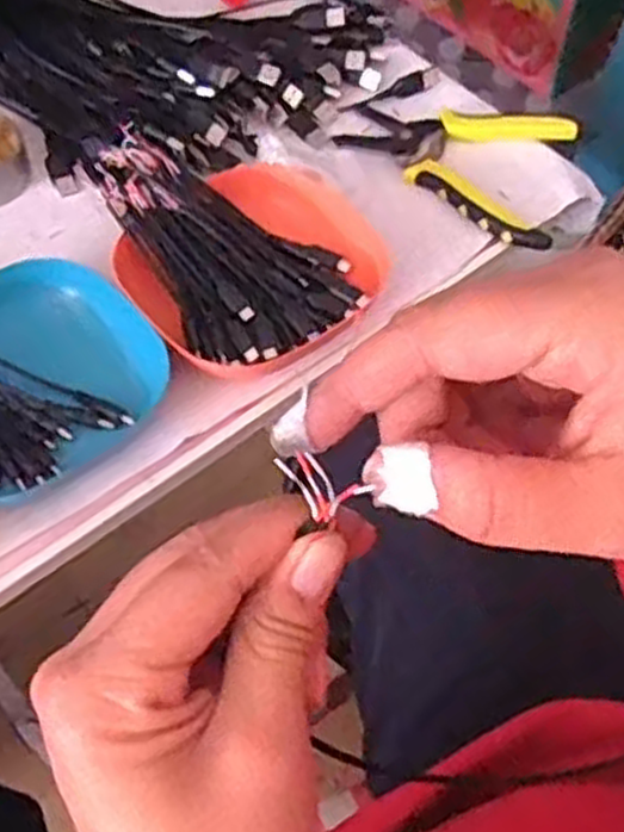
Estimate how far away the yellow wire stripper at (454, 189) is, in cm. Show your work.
Edge pixels: (332, 140), (581, 126)
Physical span: about 16.3 cm
Span in the image = sqrt((581 - 332)^2 + (140 - 126)^2) = 249 px
Focal length: about 940 px
Distance from the camera = focal length * physical span / span in the image = 940 * 16.3 / 249 = 61.5 cm
